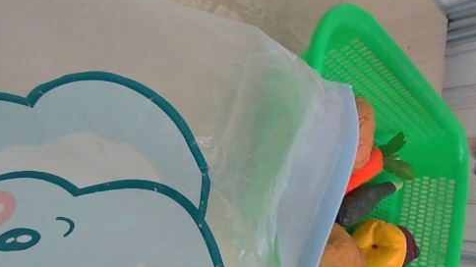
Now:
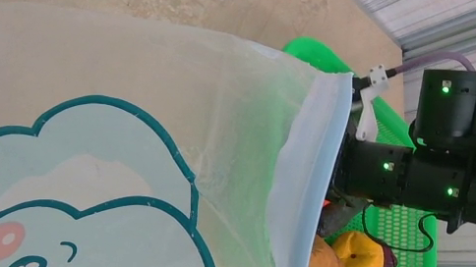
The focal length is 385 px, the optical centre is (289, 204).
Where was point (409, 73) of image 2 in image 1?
[452, 45]
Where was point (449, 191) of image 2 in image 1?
moved
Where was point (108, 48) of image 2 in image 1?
out of view
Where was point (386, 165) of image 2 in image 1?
moved
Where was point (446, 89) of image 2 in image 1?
moved
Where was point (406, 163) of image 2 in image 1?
moved
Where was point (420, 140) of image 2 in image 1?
moved
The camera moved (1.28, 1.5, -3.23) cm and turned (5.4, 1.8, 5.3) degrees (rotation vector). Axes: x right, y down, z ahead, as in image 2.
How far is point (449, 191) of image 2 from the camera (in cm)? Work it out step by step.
Same point in image 1: it moved, so can't triangulate
Estimated depth: about 31.8 cm
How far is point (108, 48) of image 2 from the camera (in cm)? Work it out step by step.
Same point in image 1: out of view, so can't triangulate
Estimated depth: about 31.2 cm
